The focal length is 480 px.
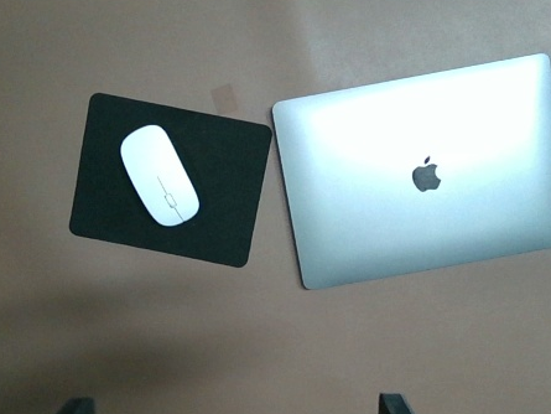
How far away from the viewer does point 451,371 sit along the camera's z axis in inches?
21.61

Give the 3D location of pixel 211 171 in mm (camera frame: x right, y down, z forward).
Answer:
(-72, -39, 536)

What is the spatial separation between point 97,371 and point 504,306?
1.568 feet

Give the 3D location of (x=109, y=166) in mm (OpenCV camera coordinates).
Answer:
(-186, -45, 536)

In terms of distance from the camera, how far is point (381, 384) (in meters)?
0.551

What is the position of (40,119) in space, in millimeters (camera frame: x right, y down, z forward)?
(-263, -98, 535)

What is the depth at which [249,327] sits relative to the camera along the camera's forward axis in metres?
0.548

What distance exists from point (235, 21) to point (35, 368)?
18.15 inches

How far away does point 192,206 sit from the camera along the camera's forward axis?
0.524 m

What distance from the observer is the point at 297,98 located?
52.3 cm

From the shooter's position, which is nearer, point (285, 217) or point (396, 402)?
point (396, 402)

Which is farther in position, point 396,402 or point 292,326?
point 292,326

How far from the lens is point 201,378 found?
21.76 inches

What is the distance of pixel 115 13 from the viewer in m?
0.527

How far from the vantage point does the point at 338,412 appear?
55.4 cm

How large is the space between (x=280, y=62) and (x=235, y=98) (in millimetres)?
62

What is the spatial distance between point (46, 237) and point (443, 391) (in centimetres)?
49.3

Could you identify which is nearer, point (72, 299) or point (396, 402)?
point (396, 402)

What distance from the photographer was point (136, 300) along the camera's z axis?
547mm

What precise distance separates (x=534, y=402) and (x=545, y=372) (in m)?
0.038

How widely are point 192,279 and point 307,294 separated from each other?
13.2cm
